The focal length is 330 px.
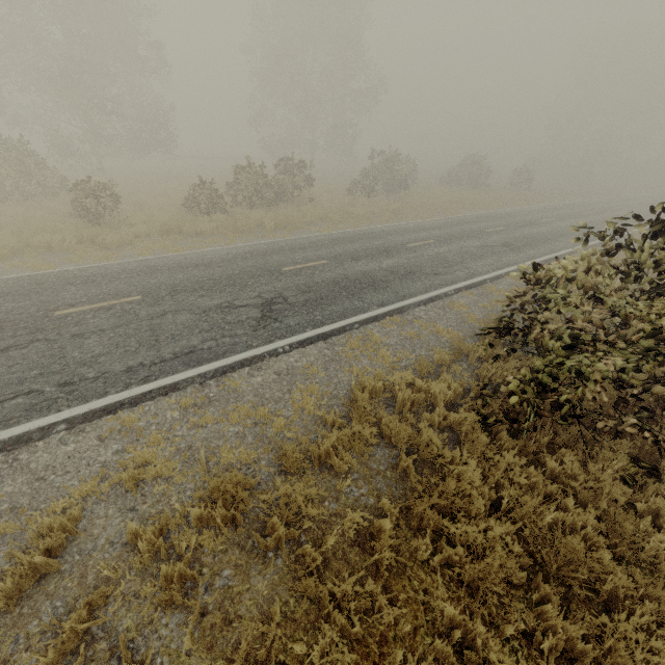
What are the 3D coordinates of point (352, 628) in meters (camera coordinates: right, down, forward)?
(0.20, 2.95, 3.32)

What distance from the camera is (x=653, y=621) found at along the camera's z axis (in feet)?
11.3

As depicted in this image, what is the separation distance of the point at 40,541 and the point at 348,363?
16.6 ft

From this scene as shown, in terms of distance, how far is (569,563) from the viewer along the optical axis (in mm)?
3615

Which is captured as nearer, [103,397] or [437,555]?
[437,555]

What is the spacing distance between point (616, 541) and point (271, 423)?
4.72 meters

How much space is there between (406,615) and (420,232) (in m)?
15.2

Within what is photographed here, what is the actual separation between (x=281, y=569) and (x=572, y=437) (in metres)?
4.86

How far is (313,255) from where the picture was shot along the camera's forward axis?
1214cm

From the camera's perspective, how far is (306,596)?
332 cm

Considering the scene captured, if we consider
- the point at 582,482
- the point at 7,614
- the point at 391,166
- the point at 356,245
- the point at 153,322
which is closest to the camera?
the point at 7,614

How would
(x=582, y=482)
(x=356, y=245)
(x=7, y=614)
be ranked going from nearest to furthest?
(x=7, y=614), (x=582, y=482), (x=356, y=245)

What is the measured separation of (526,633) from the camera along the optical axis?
3.35 m

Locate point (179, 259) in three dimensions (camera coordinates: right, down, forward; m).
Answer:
(-5.19, -2.48, 11.27)

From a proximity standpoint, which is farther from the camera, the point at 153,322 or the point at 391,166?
the point at 391,166

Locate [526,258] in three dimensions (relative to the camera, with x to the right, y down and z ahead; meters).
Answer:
(7.84, -3.00, 13.45)

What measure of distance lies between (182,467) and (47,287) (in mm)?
7520

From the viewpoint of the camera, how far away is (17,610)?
3164 mm

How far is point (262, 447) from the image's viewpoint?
4941 mm

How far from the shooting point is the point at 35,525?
3631 millimetres

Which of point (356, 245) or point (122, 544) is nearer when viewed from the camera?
point (122, 544)
